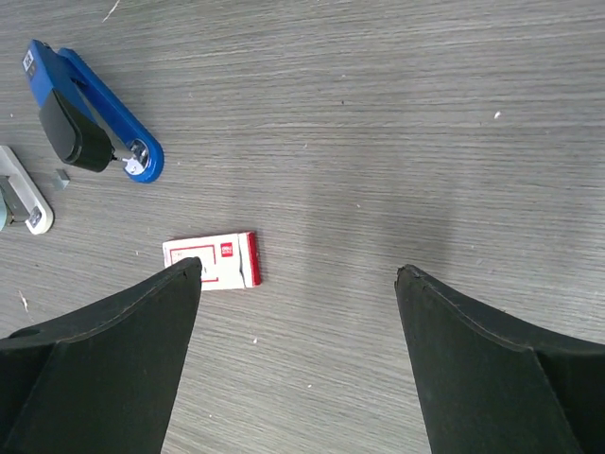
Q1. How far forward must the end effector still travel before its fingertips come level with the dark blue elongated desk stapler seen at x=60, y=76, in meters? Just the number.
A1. 0.180

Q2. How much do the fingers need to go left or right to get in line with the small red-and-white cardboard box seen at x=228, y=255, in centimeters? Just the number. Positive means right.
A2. -5.0

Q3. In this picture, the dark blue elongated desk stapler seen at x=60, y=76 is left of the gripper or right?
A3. left

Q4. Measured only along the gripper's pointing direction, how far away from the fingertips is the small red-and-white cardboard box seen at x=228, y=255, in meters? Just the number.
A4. 0.068

